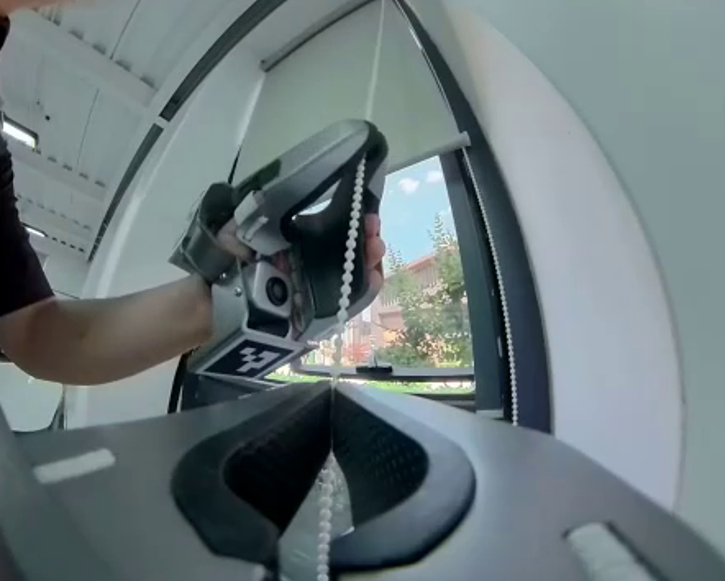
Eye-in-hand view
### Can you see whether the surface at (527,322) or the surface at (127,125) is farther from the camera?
the surface at (127,125)

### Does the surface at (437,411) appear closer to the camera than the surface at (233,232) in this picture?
yes

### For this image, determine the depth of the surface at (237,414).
7.4 cm

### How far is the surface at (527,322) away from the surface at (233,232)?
29.5 cm

